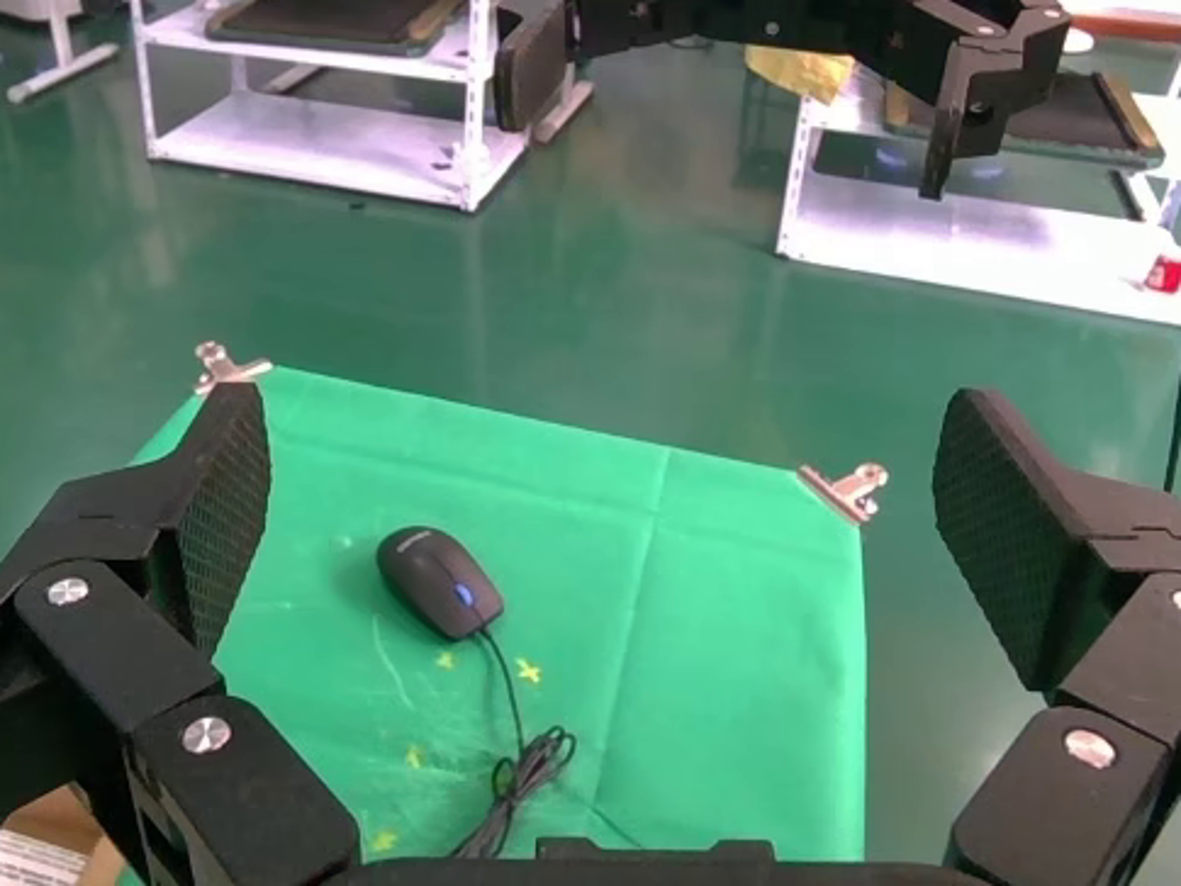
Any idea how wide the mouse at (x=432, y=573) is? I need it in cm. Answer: about 5.0 cm
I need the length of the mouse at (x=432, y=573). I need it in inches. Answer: about 3.4 in
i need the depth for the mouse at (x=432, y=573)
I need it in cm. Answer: about 68.9 cm
